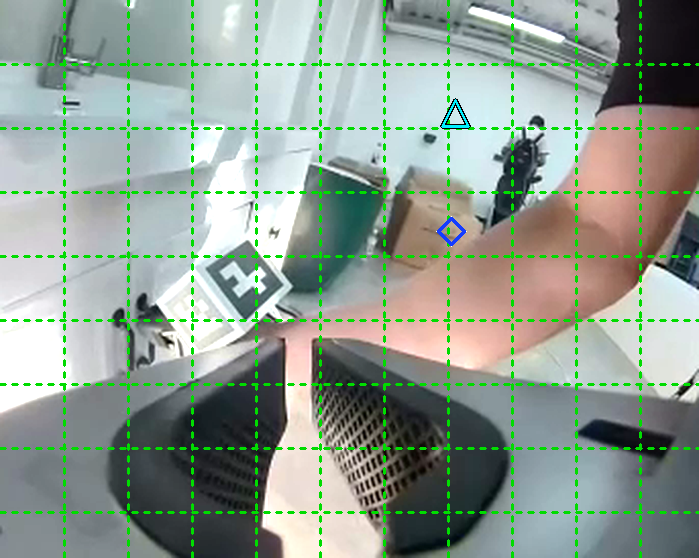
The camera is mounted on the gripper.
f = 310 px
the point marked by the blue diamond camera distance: 210.2 cm
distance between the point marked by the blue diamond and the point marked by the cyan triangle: 267.8 cm
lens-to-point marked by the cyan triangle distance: 381.1 cm
